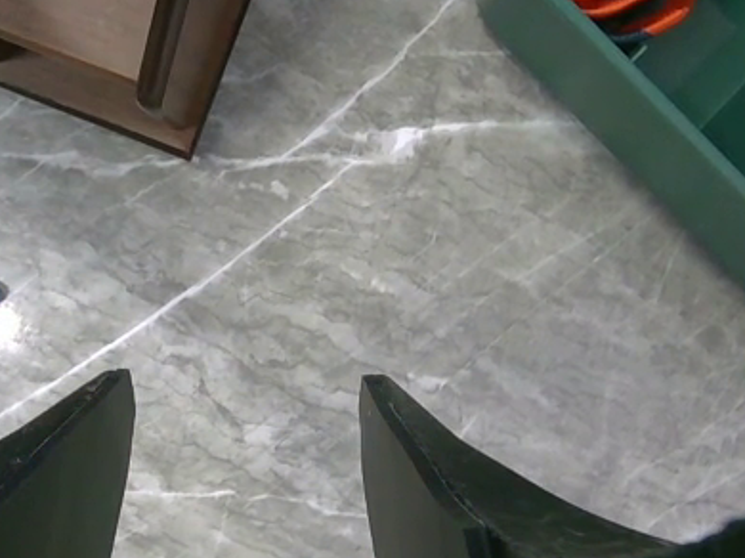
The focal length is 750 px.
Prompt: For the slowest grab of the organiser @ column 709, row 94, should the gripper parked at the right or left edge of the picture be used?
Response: left

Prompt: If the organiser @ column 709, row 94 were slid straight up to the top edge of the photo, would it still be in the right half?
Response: yes

